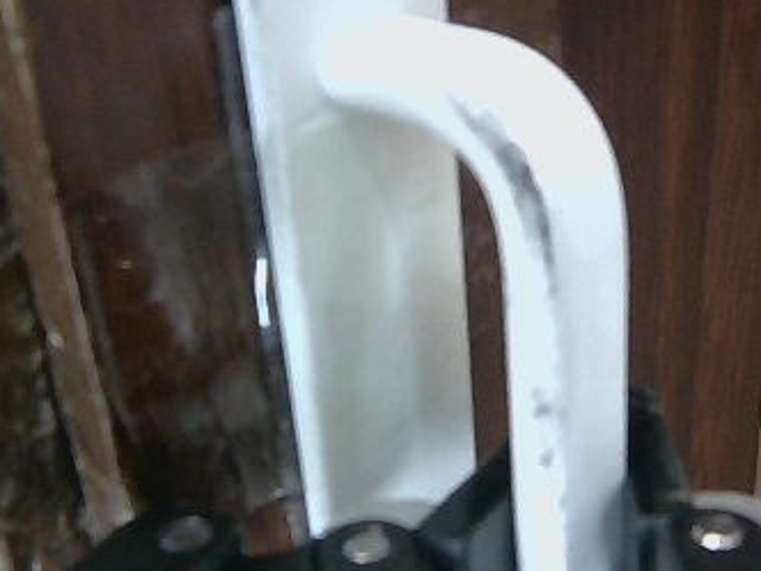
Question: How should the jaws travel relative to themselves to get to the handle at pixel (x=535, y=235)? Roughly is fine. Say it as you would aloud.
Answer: One centimetre left, four centimetres up and four centimetres back

